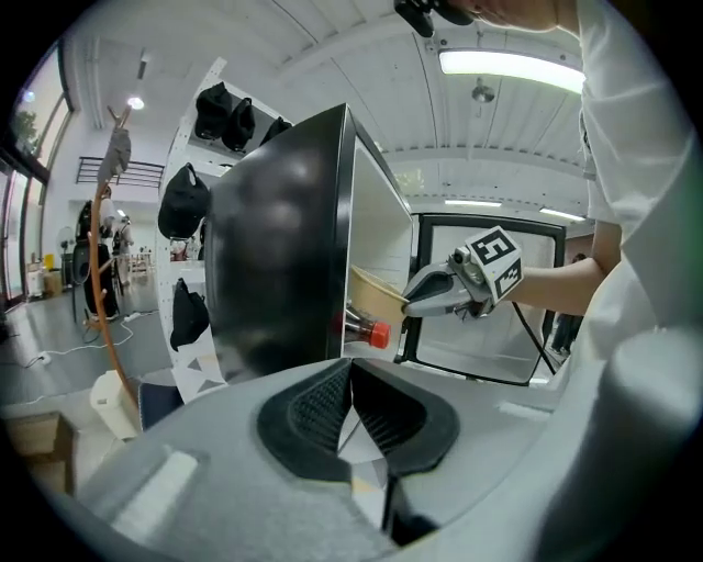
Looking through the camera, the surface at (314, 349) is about 147 mm away.
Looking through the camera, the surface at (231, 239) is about 208 mm away.
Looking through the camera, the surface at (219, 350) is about 292 mm away.
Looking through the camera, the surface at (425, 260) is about 447 mm away.
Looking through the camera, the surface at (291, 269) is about 151 mm away.
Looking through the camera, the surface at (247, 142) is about 558 mm away.
